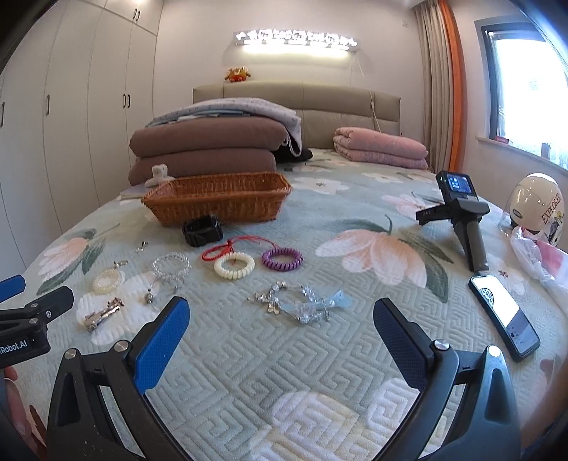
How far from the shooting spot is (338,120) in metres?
1.643

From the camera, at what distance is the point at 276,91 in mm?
1530

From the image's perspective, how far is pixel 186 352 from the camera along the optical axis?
165 millimetres

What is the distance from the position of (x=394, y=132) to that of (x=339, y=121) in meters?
0.567

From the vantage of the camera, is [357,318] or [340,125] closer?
[357,318]

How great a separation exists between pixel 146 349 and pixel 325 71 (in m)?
2.252

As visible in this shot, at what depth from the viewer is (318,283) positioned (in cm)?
26.1

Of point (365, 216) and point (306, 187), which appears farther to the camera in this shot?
point (306, 187)

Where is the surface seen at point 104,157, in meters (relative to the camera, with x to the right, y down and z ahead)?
(-1.313, -0.576, 1.126)

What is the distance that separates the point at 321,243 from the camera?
0.342 m

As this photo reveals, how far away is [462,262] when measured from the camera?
0.943 feet

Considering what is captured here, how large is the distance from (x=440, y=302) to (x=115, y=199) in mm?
908

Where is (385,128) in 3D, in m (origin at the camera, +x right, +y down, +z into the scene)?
(0.945, -0.987, 1.678)

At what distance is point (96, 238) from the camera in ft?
1.126

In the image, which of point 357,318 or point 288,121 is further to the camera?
point 288,121

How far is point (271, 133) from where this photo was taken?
2.430ft

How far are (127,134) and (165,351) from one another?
6.611 ft
